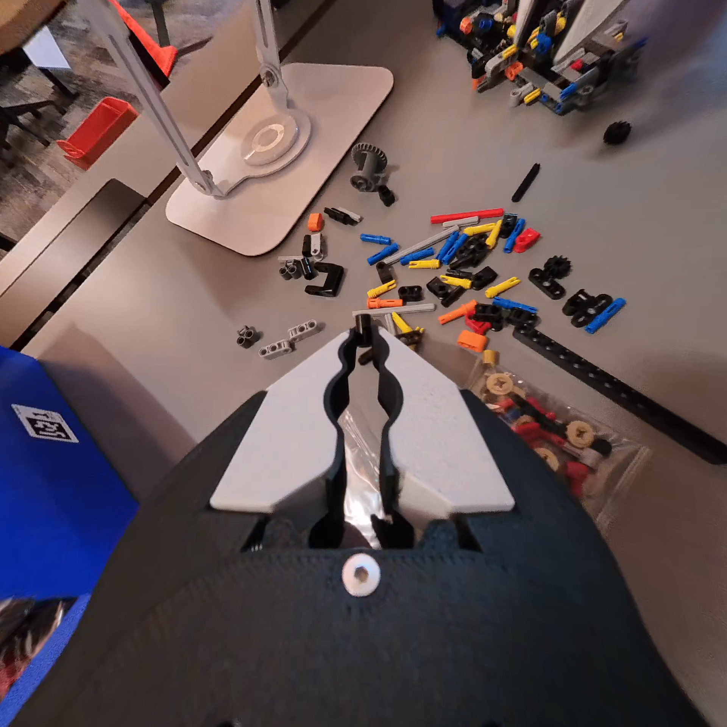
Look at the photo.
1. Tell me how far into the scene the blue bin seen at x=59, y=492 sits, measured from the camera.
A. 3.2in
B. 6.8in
B
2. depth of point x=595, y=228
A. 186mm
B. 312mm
A
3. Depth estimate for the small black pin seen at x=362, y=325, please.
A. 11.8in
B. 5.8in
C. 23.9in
B
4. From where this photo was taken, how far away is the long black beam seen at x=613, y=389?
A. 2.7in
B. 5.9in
B
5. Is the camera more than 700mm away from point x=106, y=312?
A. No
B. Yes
A
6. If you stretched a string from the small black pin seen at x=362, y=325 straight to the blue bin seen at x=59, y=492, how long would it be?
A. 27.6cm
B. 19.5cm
B
